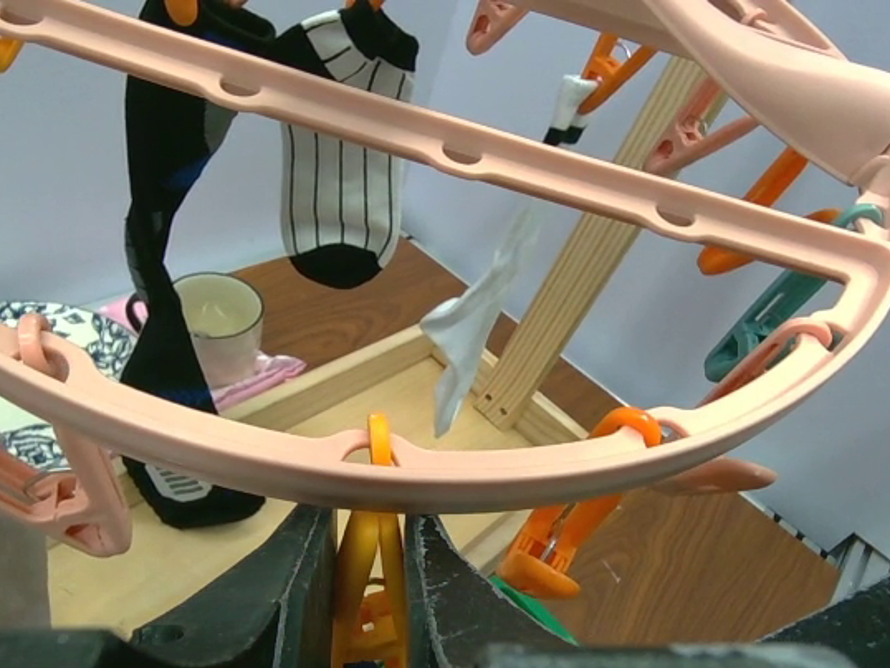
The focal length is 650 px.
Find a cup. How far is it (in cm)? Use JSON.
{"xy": [222, 305], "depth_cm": 60.1}
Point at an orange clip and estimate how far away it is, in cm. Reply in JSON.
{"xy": [535, 566], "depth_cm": 18.0}
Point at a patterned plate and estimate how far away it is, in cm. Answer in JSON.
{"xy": [96, 334], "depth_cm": 60.7}
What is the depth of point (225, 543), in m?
0.506
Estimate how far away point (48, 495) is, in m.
0.151
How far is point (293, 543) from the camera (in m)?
0.109
